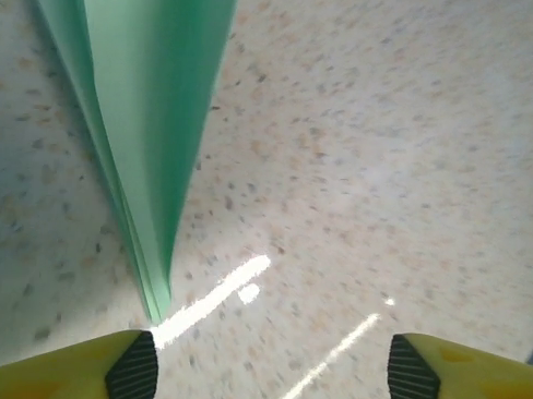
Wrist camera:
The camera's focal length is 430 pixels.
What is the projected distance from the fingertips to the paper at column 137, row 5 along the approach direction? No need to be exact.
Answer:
6 centimetres
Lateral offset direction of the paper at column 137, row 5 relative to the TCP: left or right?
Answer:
Left
